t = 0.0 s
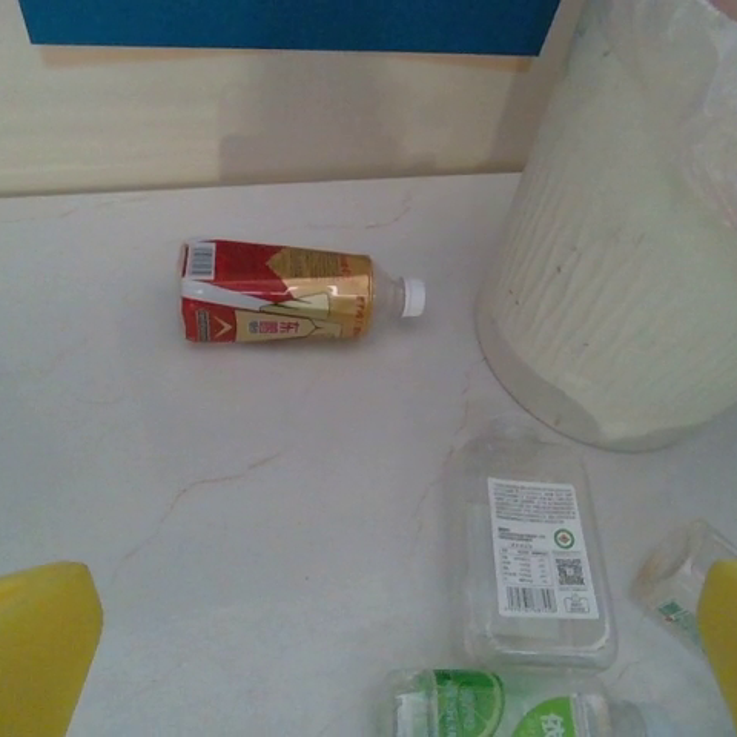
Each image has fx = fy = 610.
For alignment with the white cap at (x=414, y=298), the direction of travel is right.
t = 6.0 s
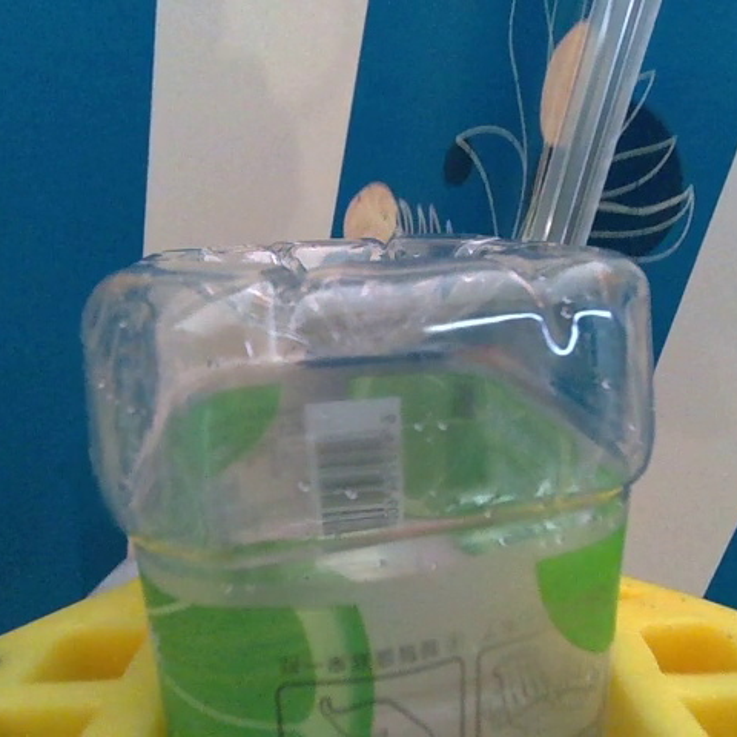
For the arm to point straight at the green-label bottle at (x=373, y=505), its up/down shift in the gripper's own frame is 33mm up.
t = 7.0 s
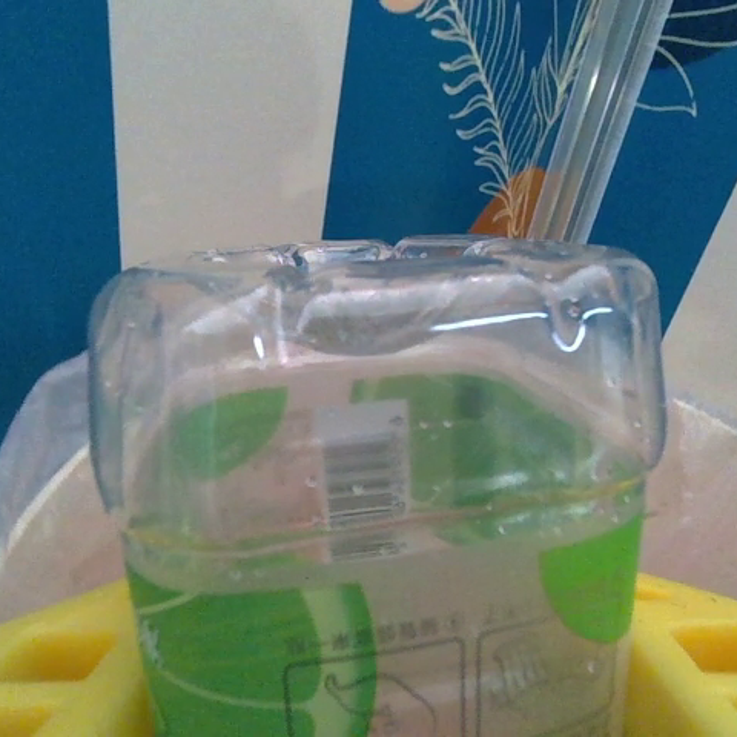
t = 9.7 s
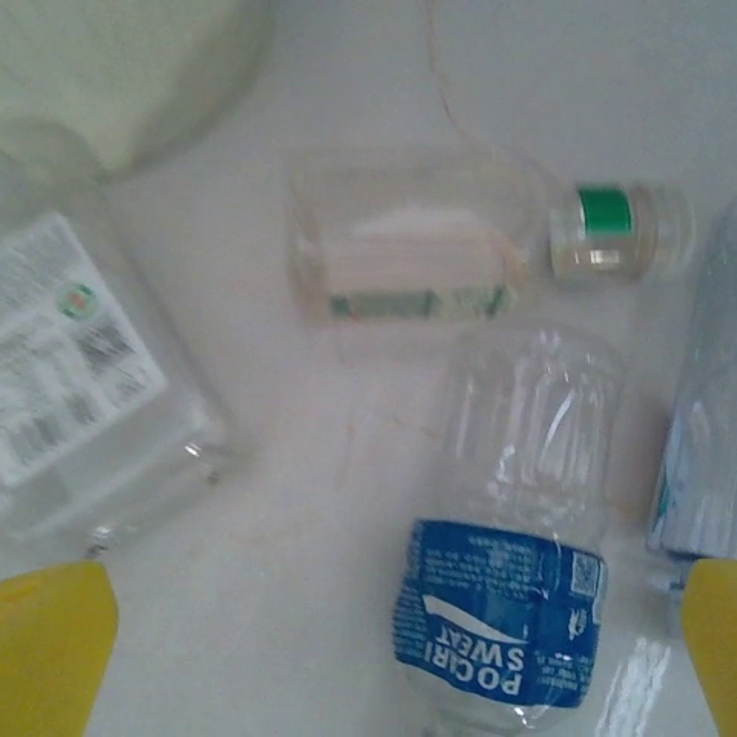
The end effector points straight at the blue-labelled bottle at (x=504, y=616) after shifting 31mm right and 69mm down.
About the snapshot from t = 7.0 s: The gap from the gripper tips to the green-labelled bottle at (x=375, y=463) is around 39mm.
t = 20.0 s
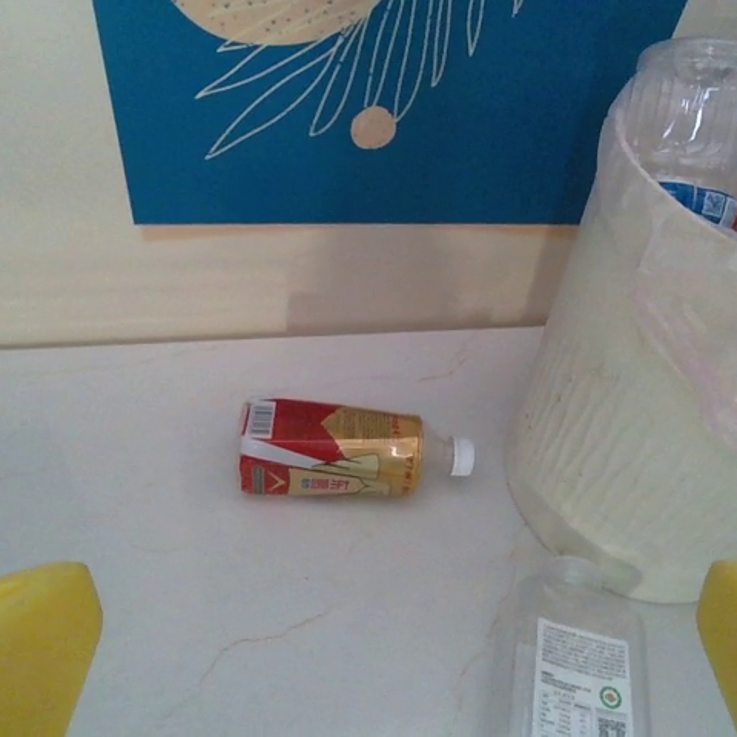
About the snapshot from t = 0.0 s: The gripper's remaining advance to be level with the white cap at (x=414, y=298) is 376mm.
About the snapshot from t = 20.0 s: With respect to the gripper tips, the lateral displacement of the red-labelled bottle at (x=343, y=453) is 38mm left.
